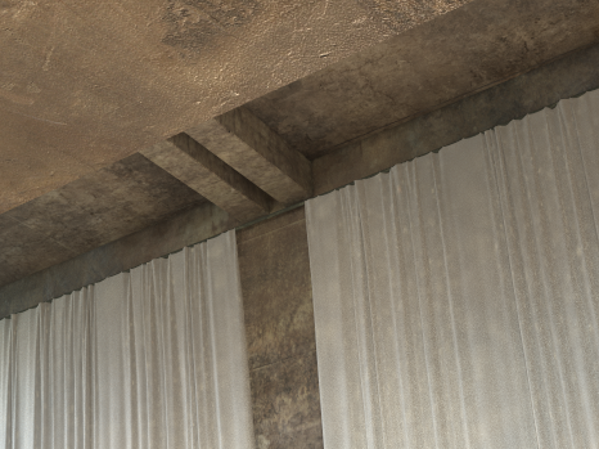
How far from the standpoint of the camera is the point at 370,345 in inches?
518

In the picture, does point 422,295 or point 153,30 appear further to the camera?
point 422,295

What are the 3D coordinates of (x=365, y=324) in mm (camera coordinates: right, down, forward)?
(779, 1183, 13236)

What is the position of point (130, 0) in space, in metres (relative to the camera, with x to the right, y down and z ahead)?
(-0.57, -0.74, 3.89)

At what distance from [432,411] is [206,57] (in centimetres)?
874

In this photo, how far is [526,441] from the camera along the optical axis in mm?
11609

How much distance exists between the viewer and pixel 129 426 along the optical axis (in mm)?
14687

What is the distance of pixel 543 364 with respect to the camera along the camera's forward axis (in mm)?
11845

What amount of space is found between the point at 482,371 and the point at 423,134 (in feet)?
11.0

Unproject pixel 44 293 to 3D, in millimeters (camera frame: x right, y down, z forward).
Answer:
(-3812, 1044, 16855)

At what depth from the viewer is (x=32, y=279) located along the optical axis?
17.1m

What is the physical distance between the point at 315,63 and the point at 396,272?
30.2ft

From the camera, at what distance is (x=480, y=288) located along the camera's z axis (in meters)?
12.7

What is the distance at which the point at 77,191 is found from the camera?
1522 cm

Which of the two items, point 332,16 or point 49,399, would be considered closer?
point 332,16

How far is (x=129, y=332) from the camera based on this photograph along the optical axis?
15.3 m

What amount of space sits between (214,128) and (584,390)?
5121mm

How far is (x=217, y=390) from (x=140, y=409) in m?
1.27

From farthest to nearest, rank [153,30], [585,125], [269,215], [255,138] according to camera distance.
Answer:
[269,215] > [255,138] > [585,125] > [153,30]

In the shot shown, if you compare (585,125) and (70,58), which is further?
(585,125)

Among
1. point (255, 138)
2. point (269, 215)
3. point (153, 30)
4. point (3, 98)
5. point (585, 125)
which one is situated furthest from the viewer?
point (269, 215)

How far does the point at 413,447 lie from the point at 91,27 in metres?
9.05

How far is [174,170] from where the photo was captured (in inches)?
550
